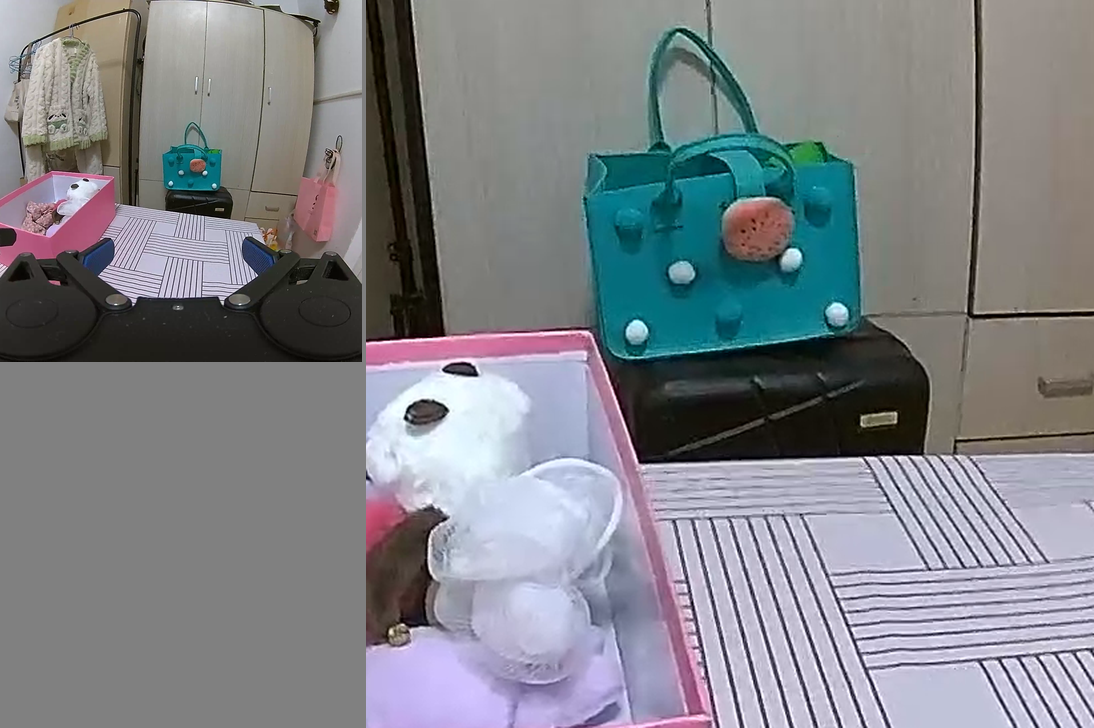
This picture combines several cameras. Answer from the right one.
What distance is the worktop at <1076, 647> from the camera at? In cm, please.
Maybe 44.3 centimeters.

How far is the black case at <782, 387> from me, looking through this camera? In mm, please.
Around 1082 millimeters.

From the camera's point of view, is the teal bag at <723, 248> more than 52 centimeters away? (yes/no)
Yes

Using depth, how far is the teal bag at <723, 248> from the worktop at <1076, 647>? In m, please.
About 0.690 meters apart.

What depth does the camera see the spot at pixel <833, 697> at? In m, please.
0.401 meters or so.

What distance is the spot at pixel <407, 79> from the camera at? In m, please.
Depth: 1.129 meters.

